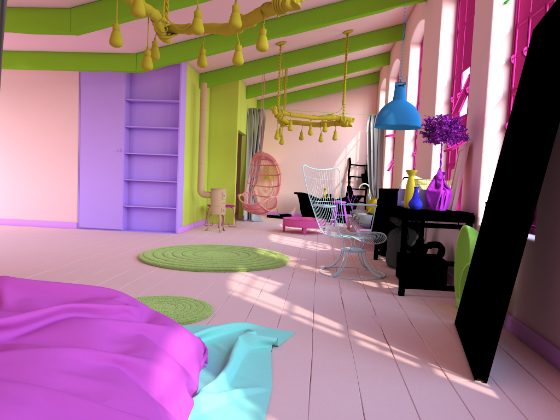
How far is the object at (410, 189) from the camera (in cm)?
485.7
